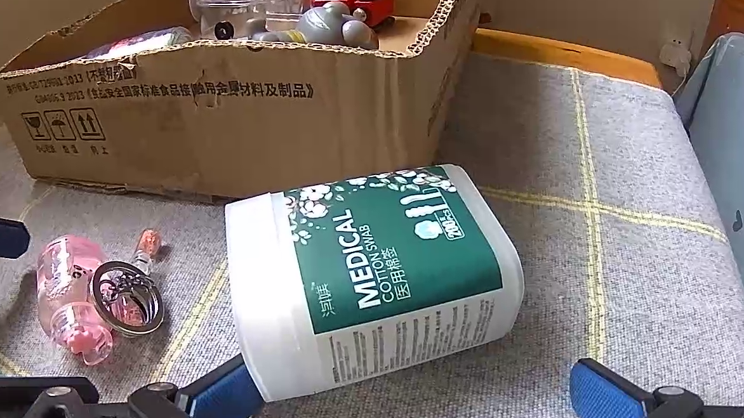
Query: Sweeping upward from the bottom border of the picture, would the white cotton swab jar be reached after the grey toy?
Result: No
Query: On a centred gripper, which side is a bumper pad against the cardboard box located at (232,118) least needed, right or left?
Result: Right
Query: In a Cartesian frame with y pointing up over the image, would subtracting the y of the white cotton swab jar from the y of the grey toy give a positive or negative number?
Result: Positive
